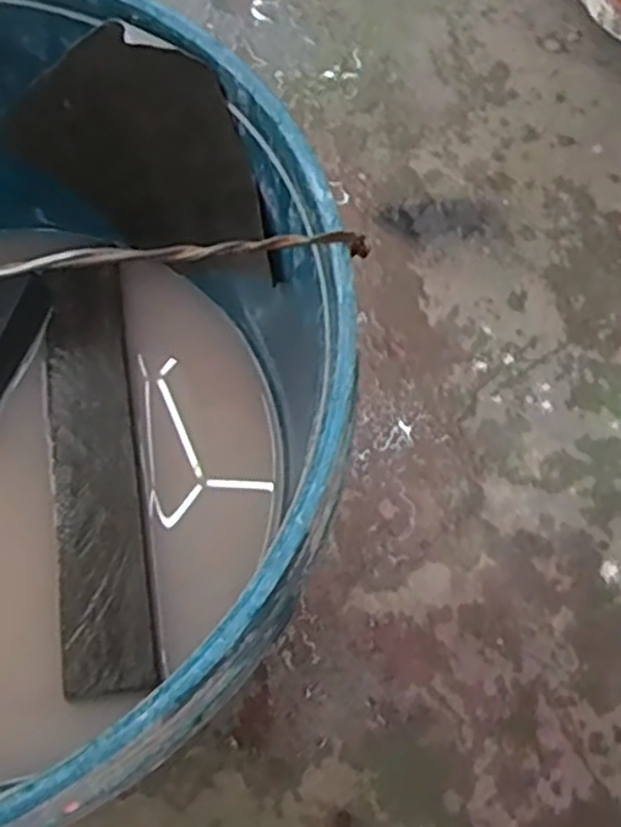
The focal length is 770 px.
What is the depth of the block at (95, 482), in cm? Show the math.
Edge pixels: (75, 270), (114, 694)
True size ~ 20.7 cm
Size in the image = sqrt((114 - 75)**2 + (694 - 270)**2) = 426 px
Depth = focal length * true size / size in the image = 770 * 20.7 / 426 = 37.4 cm
